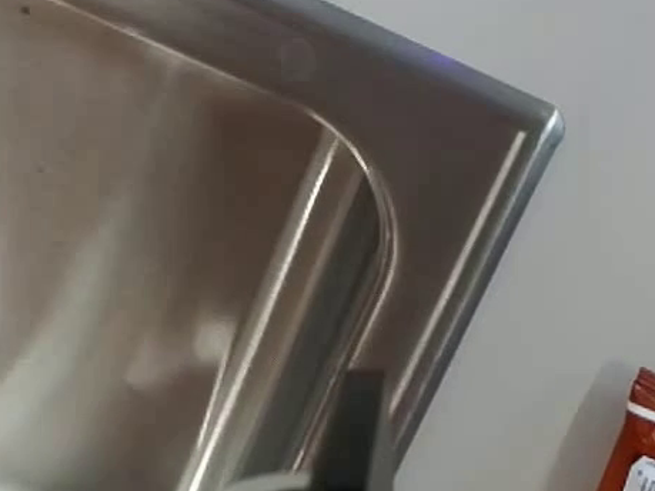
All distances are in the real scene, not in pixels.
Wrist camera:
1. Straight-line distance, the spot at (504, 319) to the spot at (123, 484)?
25.3 centimeters
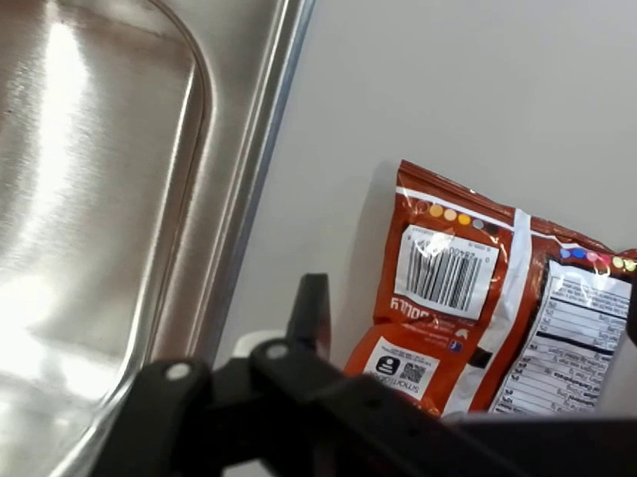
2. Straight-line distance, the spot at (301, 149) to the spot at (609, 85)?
14.3 centimeters
